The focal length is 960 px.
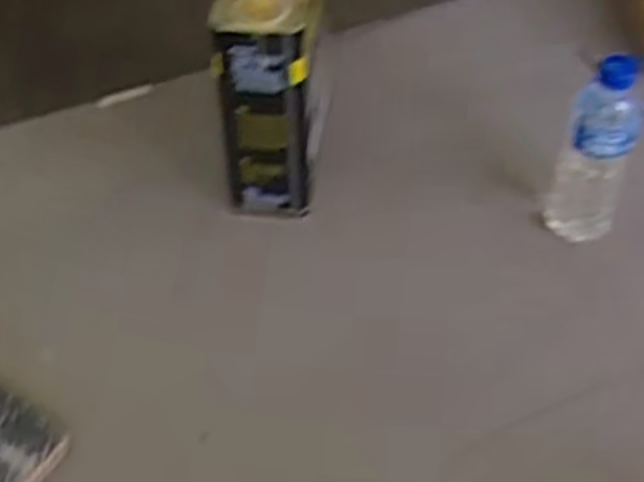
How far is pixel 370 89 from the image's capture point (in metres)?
1.183

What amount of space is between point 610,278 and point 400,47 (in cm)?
36.9

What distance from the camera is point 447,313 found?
3.386ft

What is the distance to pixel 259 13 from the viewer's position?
2.745ft

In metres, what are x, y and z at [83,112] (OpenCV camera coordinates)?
(-0.269, -0.145, 1.060)

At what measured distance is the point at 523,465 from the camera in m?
0.876

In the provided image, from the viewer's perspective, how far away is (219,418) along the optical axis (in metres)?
0.829

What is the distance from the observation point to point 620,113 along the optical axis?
0.867 m

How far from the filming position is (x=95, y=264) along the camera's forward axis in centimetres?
97.8

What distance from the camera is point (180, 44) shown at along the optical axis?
120.1cm

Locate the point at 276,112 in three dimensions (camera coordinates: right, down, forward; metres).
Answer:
(-0.043, -0.120, 0.893)

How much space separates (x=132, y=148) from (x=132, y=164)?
0.021m

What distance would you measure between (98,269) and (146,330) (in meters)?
0.084

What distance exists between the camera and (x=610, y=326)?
1.007m

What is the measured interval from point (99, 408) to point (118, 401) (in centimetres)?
1.7

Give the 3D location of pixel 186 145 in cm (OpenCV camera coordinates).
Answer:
(-15.4, -10.8, 107.0)

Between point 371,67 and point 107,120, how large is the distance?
1.065 feet
